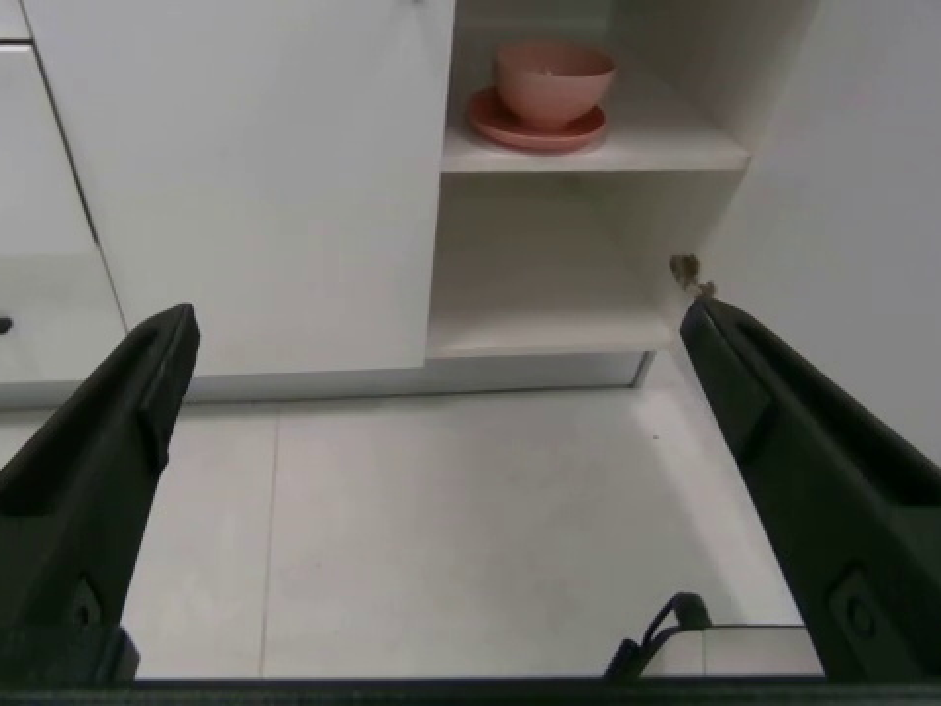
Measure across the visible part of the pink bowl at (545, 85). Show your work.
Real size ~ 12.7 cm
Endpoints: (496, 85), (608, 85)
Size in pixels = 608 - 496 = 112 px
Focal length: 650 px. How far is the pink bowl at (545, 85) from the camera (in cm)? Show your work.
Distance from the camera = focal length * real size / size in pixels = 650 * 12.7 / 112 = 73.7 cm
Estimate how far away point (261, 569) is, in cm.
78.6
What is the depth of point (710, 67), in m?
0.825
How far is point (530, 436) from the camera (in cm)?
95.3
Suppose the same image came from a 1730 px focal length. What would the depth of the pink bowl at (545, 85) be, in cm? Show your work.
Distance from the camera = focal length * real size / size in pixels = 1730 * 12.7 / 112 = 196.2 cm
